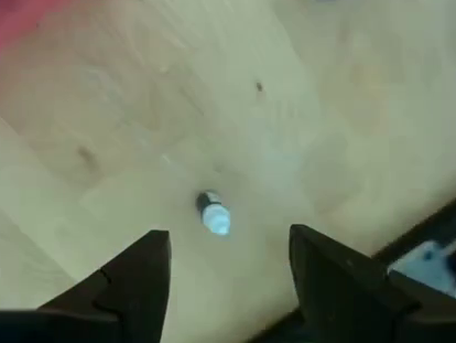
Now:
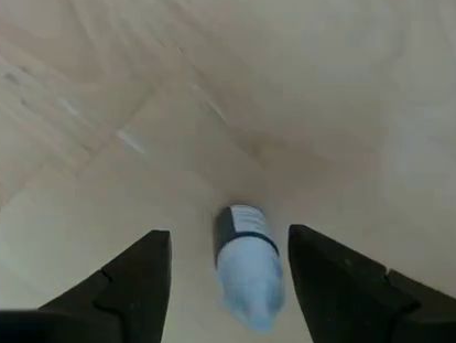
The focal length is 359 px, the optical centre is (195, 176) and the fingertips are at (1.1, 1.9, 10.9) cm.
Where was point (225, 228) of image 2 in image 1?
[205, 201]
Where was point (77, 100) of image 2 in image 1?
[147, 138]
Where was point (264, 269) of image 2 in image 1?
[223, 217]
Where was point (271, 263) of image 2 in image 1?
[226, 214]
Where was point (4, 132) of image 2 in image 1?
[109, 148]
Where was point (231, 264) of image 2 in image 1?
[209, 215]
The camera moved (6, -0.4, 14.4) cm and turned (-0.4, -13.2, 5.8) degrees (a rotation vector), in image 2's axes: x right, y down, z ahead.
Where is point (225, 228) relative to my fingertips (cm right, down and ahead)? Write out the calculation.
Same point in image 1: (205, 201)
Lens distortion: small
Corrected for the turn = (205, 201) rotated by (0.4, 13.2, -5.8) degrees = (292, 194)
Parallax in x = 292 - 225 = 67 px
Pixels from centre = 292 - 195 = 97 px
Depth = (focal length * move right - pixels from centre * move ahead) / parallax = (359 * 6 - 97 * 14.4) / 67 = (2154 - 1396.8) / 67 = 757.2 / 67 = 11.3 cm
Right of the camera = (x - centre x) * depth / focal length = (225 - 195) * 11.3 / 359 = 0.9 cm
Down from the camera = (y - centre y) * depth / focal length = (228 - 176) * 11.3 / 359 = 1.6 cm
From the fingertips = (right, down, depth) - fingertips = (0.9, 1.6, 11.3) - (1.1, 1.9, 10.9) = (-0.2, -0.3, 0.4) cm
Would the fingertips close on that exact spot? yes
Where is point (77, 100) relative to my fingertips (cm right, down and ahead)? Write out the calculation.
Same point in image 1: (147, 138)
Lens distortion: small
Corrected for the turn = (147, 138) rotated by (0.4, 13.2, -5.8) degrees = (226, 137)
Parallax in x = 226 - 77 = 149 px
Pixels from centre = 226 - 195 = 31 px
Depth = (focal length * move right - pixels from centre * move ahead) / parallax = (359 * 6 - 31 * 14.4) / 149 = (2154 - 446.4) / 149 = 1707.6 / 149 = 11.5 cm
Right of the camera = (x - centre x) * depth / focal length = (77 - 195) * 11.5 / 359 = -3.8 cm
Down from the camera = (y - centre y) * depth / focal length = (100 - 176) * 11.5 / 359 = -2.4 cm
From the fingertips = (right, down, depth) - fingertips = (-3.8, -2.4, 11.5) - (1.1, 1.9, 10.9) = (-4.9, -4.3, 0.6) cm
Would the fingertips close on that exact spot? no
